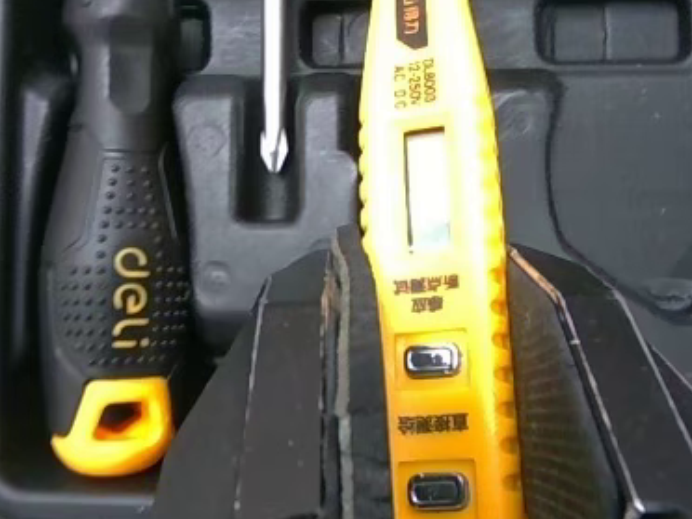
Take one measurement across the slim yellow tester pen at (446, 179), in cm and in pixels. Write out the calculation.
Actual span ~ 2.0 cm
Endpoints: (357, 186), (500, 175)
Span in pixels = sqrt((500 - 357)**2 + (186 - 175)**2) = 143 px
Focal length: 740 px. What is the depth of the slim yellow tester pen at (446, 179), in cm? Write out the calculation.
Depth = focal length * actual span / span in pixels = 740 * 2.0 / 143 = 10.3 cm
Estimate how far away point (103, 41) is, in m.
0.128
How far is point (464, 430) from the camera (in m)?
0.087
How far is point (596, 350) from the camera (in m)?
0.068
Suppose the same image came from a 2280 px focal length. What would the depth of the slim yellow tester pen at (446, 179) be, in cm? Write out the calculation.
Depth = focal length * actual span / span in pixels = 2280 * 2.0 / 143 = 31.9 cm
